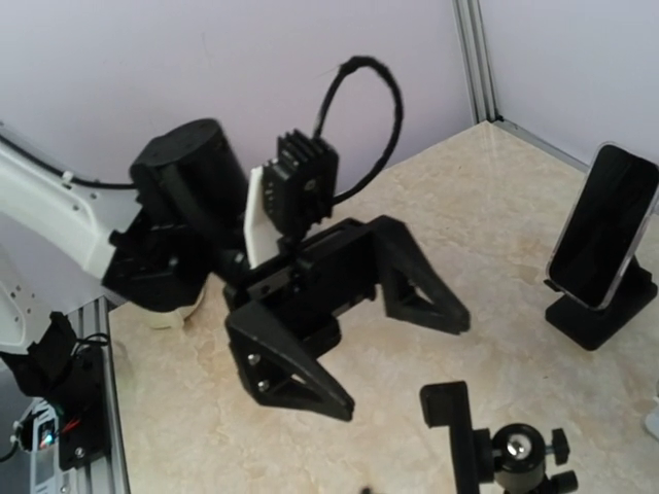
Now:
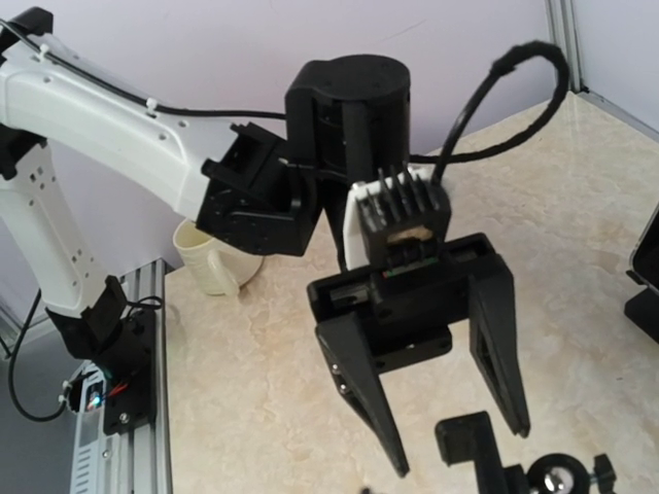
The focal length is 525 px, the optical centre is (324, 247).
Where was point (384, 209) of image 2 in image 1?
moved
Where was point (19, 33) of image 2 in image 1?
moved
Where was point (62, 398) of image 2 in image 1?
[14, 439]
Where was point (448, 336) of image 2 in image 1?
moved
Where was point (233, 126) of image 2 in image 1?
moved
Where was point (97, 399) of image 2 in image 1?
[49, 437]
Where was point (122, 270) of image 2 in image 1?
[65, 308]
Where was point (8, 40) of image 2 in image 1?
moved
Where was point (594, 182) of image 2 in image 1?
[511, 203]
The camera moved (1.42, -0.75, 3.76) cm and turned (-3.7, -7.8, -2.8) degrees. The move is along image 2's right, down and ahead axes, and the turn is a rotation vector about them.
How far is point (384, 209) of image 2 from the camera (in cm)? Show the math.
Same point in image 1: it moved, so can't triangulate
Depth by eye ≈ 20.2 cm
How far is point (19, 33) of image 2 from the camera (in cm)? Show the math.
Same point in image 1: it moved, so can't triangulate
Depth by eye ≈ 33.5 cm
